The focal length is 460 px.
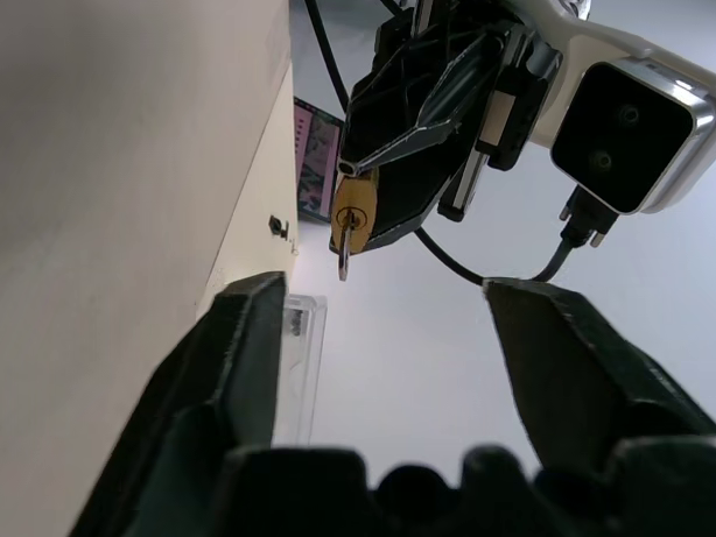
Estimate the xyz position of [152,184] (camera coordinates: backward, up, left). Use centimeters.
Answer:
(-28.2, 5.2, 12.7)

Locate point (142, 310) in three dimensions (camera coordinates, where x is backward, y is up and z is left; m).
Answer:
(-0.292, -0.027, 0.137)

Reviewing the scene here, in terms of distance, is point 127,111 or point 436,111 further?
point 127,111

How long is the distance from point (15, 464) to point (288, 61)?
56.5 centimetres

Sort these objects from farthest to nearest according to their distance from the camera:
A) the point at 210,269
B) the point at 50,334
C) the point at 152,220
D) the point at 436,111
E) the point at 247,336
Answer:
1. the point at 210,269
2. the point at 152,220
3. the point at 50,334
4. the point at 436,111
5. the point at 247,336

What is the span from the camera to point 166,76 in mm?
281

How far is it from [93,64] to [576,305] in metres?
0.229

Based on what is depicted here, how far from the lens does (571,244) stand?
19.5 centimetres

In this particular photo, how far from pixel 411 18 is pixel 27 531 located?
0.891 feet

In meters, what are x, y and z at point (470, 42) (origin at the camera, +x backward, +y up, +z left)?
(-0.136, 0.068, -0.034)

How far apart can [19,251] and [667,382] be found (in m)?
0.214

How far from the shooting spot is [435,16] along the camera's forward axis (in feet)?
0.465

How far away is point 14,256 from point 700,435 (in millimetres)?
217

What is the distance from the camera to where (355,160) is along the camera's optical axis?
0.110 metres

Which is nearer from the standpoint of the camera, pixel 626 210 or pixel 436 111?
pixel 436 111

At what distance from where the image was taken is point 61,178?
198mm

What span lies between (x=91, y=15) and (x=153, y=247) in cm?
13.7

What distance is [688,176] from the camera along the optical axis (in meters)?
0.146

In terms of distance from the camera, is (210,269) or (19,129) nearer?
(19,129)

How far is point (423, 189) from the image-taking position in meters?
0.154

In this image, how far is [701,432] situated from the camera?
2.53 inches

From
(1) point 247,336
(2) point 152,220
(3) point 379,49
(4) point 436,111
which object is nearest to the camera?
(1) point 247,336

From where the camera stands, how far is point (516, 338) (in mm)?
93
